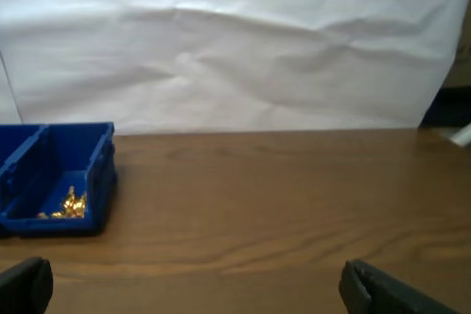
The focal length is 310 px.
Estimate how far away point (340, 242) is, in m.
0.356
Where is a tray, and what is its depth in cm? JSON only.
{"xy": [50, 224], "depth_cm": 33.8}
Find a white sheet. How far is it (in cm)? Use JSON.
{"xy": [211, 58], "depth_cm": 54.3}
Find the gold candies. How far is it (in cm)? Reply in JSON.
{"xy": [68, 205], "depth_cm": 39.1}
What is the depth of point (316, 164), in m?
0.516
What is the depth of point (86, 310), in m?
0.279
